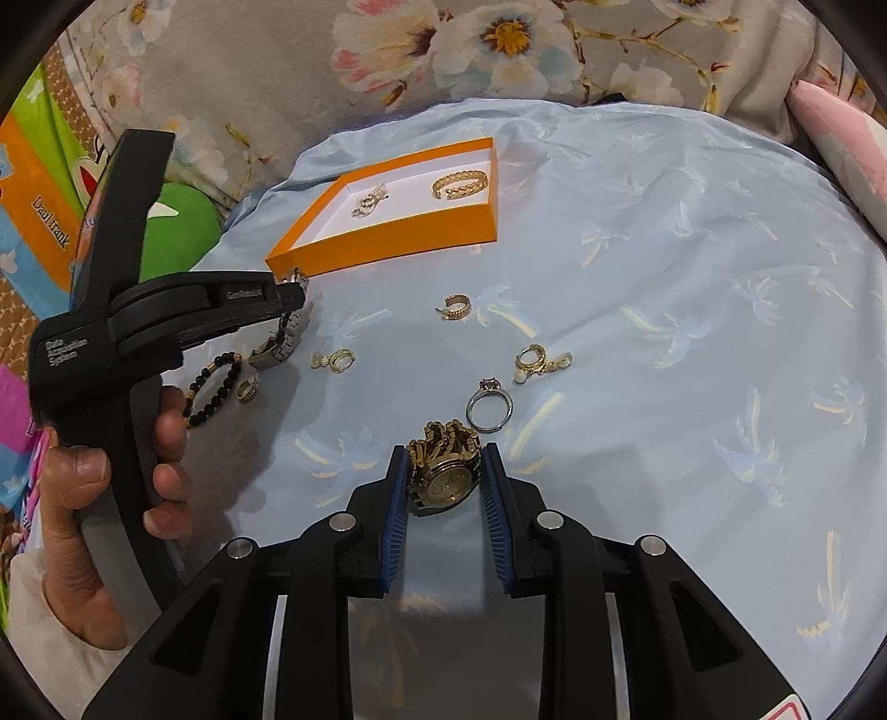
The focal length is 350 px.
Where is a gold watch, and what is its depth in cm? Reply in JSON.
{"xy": [444, 473], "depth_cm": 11.3}
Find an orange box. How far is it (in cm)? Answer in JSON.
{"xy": [411, 221], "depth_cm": 23.3}
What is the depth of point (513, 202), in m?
0.269
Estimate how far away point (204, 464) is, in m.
0.171
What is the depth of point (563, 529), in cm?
7.0
